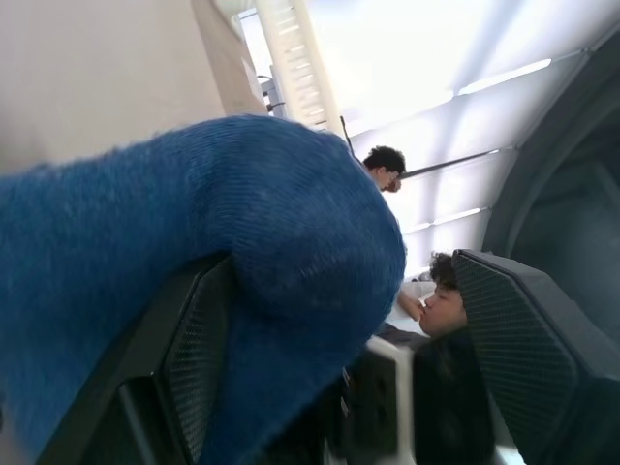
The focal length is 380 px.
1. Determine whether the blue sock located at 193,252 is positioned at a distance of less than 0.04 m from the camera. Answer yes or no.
No.
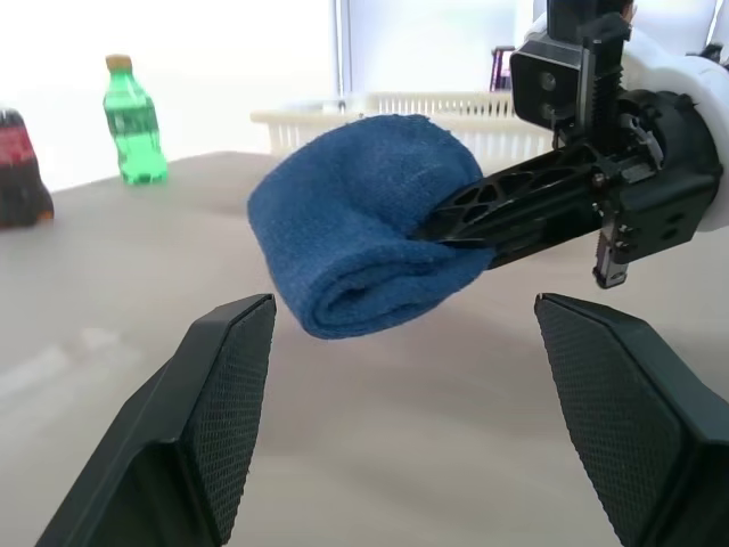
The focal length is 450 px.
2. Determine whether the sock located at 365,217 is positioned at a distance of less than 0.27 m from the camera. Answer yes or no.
Yes.
